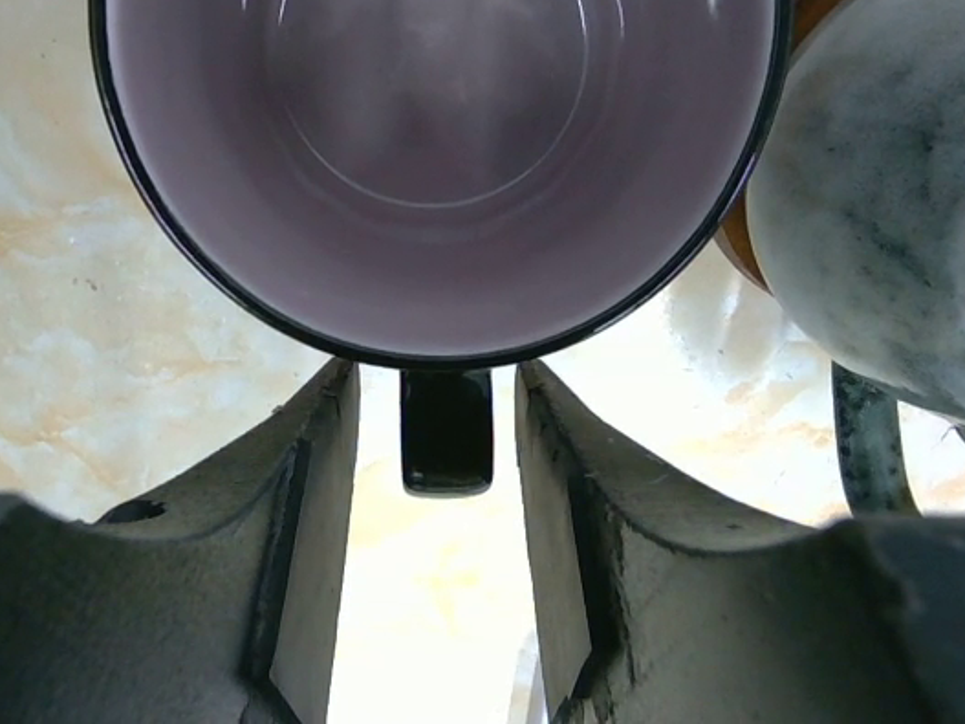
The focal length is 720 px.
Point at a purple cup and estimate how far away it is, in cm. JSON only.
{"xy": [434, 83], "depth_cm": 16.6}
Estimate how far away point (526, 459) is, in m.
0.128
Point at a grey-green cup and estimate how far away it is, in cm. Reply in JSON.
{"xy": [883, 209], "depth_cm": 11.3}
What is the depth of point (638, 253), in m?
0.102
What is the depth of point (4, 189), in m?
0.184
